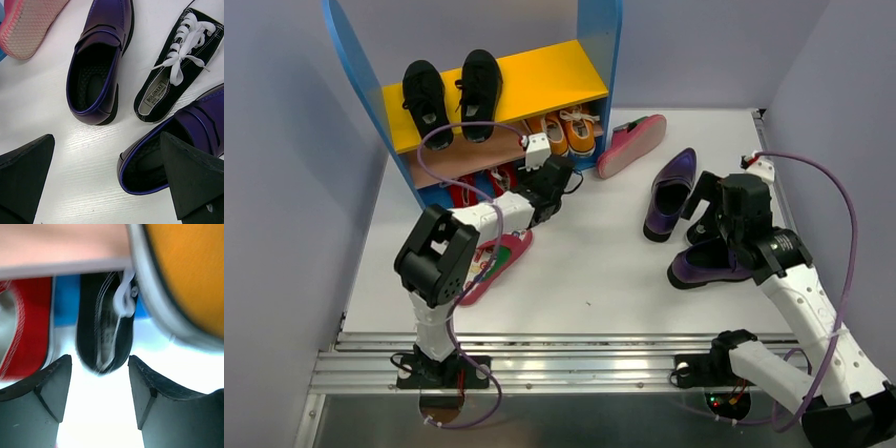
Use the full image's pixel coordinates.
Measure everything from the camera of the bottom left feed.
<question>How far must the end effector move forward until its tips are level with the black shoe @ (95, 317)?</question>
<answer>About 3.6 centimetres.</answer>
